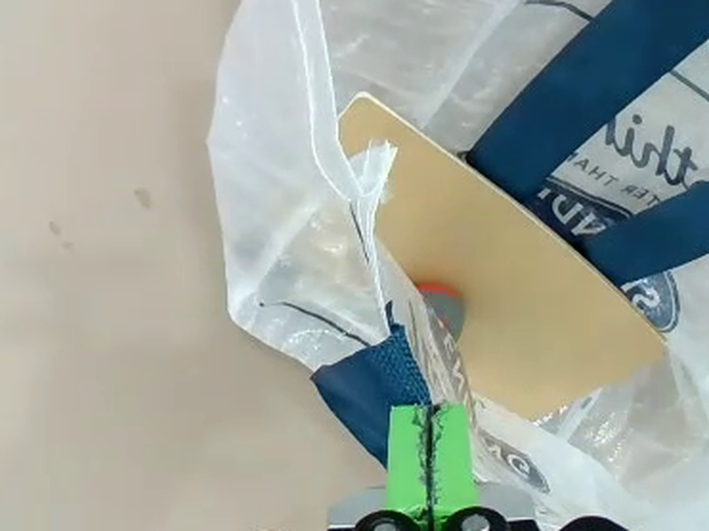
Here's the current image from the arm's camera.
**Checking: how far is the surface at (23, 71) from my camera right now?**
388 mm

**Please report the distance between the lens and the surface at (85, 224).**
399 mm

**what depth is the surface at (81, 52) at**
393 mm

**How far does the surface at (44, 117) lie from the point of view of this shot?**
392 mm

